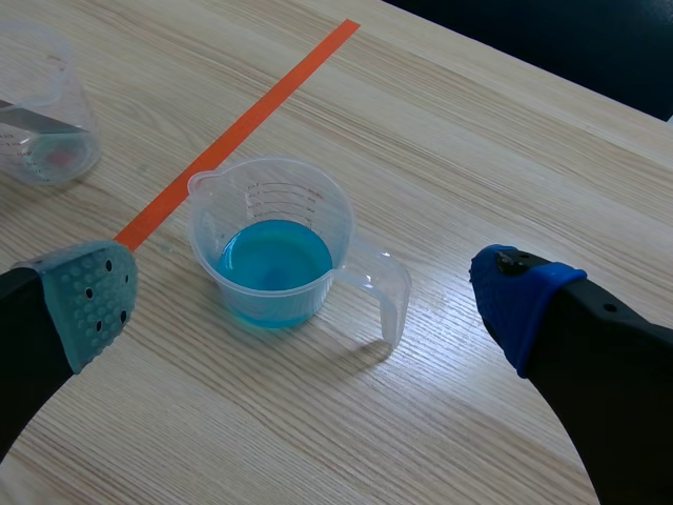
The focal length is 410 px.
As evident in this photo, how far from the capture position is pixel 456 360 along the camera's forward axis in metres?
0.301

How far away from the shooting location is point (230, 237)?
0.944 ft

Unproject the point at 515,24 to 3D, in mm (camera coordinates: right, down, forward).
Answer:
(228, -297, 536)

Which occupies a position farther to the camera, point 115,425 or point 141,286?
point 141,286

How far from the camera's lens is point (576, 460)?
276mm

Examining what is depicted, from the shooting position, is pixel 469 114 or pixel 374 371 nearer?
pixel 374 371

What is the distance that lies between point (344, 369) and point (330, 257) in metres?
0.080

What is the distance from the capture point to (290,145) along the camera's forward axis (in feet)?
1.253

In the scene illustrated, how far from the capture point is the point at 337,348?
0.294 meters

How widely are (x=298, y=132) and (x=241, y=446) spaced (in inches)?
10.74

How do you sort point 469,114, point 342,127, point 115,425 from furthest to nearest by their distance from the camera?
point 469,114 > point 342,127 > point 115,425

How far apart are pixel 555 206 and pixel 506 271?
33.6 centimetres

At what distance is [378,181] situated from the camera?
374 millimetres

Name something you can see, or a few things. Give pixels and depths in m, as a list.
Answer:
- blue-liquid cup [276, 247]: 0.293 m

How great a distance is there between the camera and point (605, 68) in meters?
0.510

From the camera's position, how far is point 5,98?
0.364 m

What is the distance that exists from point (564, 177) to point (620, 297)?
13.0cm

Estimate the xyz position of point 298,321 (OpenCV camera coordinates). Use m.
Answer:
(-0.032, 0.051, 0.292)
